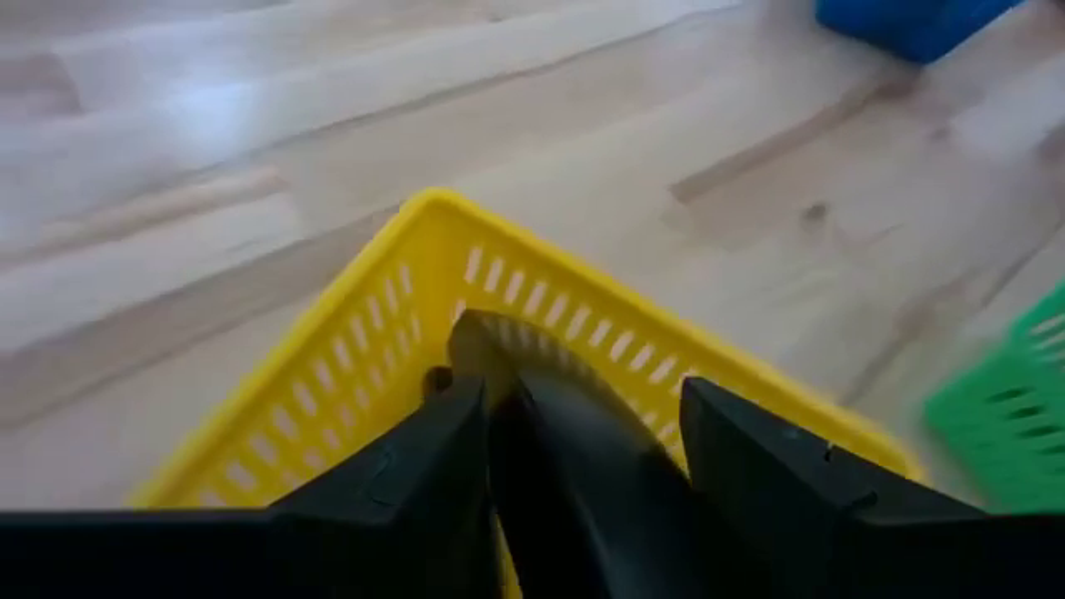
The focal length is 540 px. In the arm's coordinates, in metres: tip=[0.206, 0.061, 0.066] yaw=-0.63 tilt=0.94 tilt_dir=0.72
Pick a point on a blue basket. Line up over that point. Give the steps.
Blue basket: at (919, 27)
Where the gripper would land: (488, 501)
Error right in the image ~ 0.282 m
Error up in the image ~ 0.323 m
Image right, in the arm's axes = (cos(yaw), sin(yaw)) = (cos(-0.63), sin(-0.63)) = (0.808, -0.589)
Image up, in the arm's axes = (-sin(yaw), cos(yaw)) = (0.589, 0.808)
Move = error right * image right + error up * image up = 0.282 * (0.808, -0.589) + 0.323 * (0.589, 0.808) = (0.418, 0.095) m
Target = tip + move = (0.206, 0.061) + (0.418, 0.095) = (0.624, 0.156) m
Distance to move = sqrt(0.418**2 + 0.095**2) = 0.429 m
Lined up before moving (within 0.02 m)? 0.429 >= 0.02, so no
